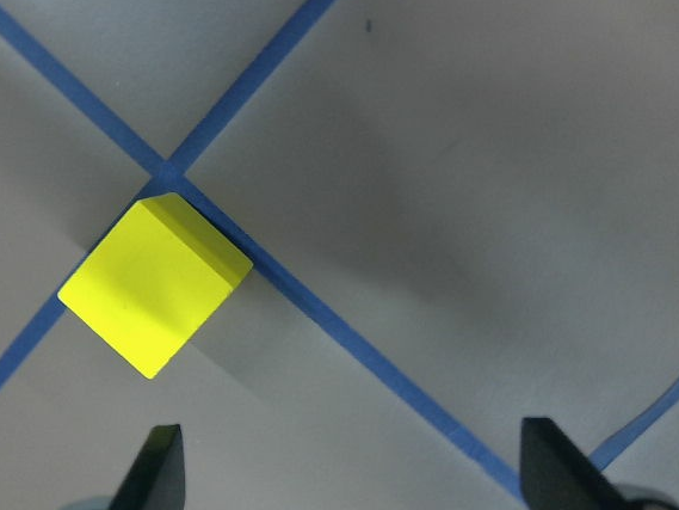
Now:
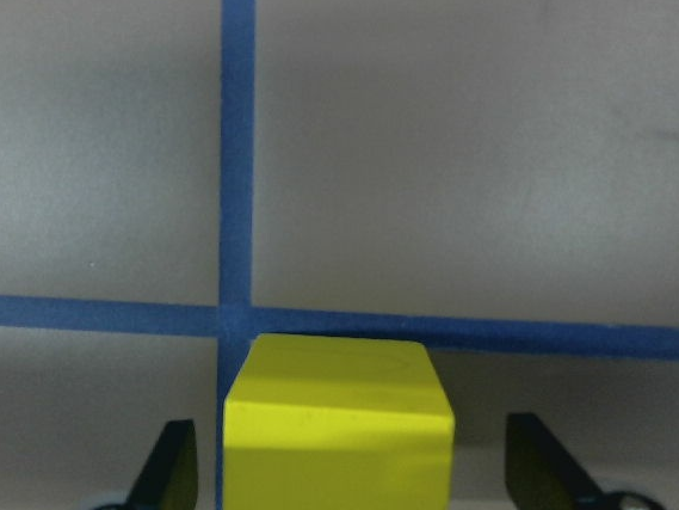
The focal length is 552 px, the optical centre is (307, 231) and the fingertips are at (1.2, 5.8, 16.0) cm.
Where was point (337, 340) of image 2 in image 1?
[212, 227]
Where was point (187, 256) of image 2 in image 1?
[171, 122]
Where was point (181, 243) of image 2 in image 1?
[174, 112]
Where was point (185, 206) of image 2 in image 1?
[192, 95]
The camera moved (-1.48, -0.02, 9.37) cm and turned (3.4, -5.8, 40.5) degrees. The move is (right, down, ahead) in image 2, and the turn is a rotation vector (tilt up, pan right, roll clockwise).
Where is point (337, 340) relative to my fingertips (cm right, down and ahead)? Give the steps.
Match in image 1: (212, 227)
Lens distortion: small
Corrected for the turn = (212, 227) rotated by (-3.4, 5.8, -40.5) degrees = (295, 300)
Parallax in x = 295 - 337 = -42 px
Pixels from centre = 295 - 307 = -12 px
Depth = (focal length * move right - pixels from centre * move ahead) / parallax = (552 * (-1.48) - (-12) * 9.37) / (-42) = (-816.96 - (-112.44)) / (-42) = -704.52 / (-42) = 16.8 cm
Right of the camera = (x - centre x) * depth / focal length = (337 - 307) * 16.8 / 552 = 0.9 cm
Down from the camera = (y - centre y) * depth / focal length = (340 - 231) * 16.8 / 552 = 3.3 cm
Offset = (right, down, depth) - fingertips = (0.9, 3.3, 16.8) - (1.2, 5.8, 16.0) = (-0.3, -2.5, 0.8) cm
If I closed now, would that point be between the fingertips? no
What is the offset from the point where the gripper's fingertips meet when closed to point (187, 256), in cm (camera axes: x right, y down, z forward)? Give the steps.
Match in image 1: (171, 122)
Lens distortion: small
Corrected for the turn = (171, 122) rotated by (-3.4, 5.8, -40.5) degrees = (199, 247)
Parallax in x = 199 - 187 = 12 px
Pixels from centre = 199 - 307 = -108 px
Depth = (focal length * move right - pixels from centre * move ahead) / parallax = (552 * (-1.48) - (-108) * 9.37) / 12 = (-816.96 - (-1011.96)) / 12 = 195 / 12 = 16.2 cm
Right of the camera = (x - centre x) * depth / focal length = (187 - 307) * 16.2 / 552 = -3.5 cm
Down from the camera = (y - centre y) * depth / focal length = (256 - 231) * 16.2 / 552 = 0.7 cm
Offset = (right, down, depth) - fingertips = (-3.5, 0.7, 16.2) - (1.2, 5.8, 16.0) = (-4.7, -5.1, 0.2) cm
If I closed now, would that point be between the fingertips? no
